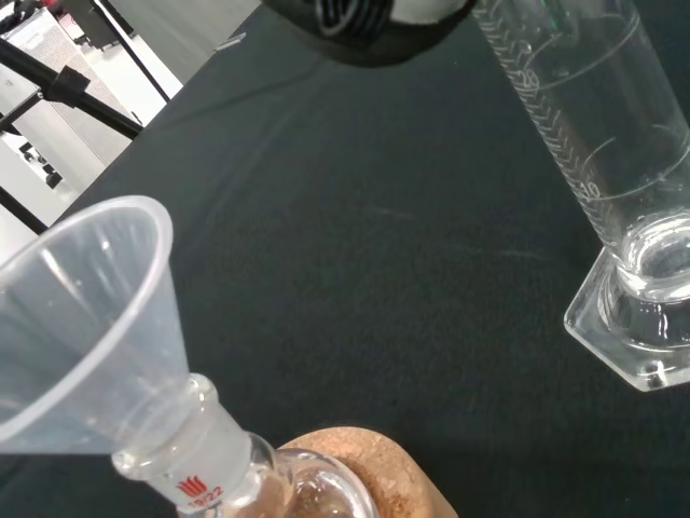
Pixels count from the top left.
Estimate depth: the spot at pixel (219, 489). Use inches. Roughly is fine.

About 6 inches.

Can you tell how far the spot at pixel (56, 37) is from the camera (inches)? Roughly is fine.

104 inches or so.

Work out which of the spot at pixel (369, 258) and the spot at pixel (247, 475) is closer to the camera.

The spot at pixel (247, 475).

From the camera's viewpoint, is the spot at pixel (185, 451) closer in than the spot at pixel (466, 316)?

yes

I'm checking: the spot at pixel (17, 304) further than 3.1 inches from the camera?

yes

Tell me the distance between the spot at pixel (247, 475) and the spot at pixel (56, 37). Use inches. Roughly is fine.

Somewhere around 114 inches.

